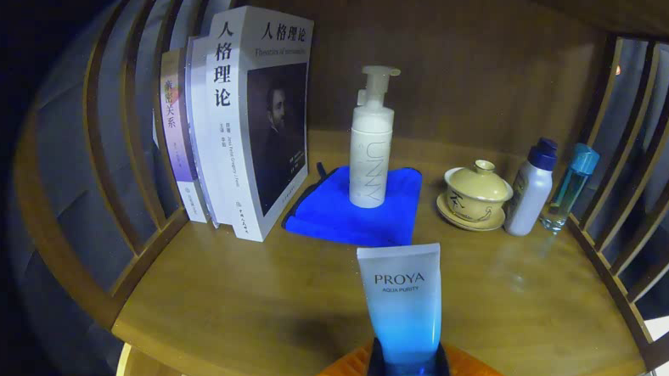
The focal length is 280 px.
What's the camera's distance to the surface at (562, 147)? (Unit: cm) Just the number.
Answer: 30.9
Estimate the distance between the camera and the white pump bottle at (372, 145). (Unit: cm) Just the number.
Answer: 27.4
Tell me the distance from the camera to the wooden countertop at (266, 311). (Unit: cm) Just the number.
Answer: 20.7
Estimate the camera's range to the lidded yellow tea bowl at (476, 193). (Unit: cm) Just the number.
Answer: 26.2
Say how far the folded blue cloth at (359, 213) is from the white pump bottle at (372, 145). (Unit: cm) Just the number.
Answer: 8.4
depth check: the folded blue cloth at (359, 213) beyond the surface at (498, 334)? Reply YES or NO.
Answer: YES.
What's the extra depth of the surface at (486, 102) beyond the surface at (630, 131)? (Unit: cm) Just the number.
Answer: 13.7
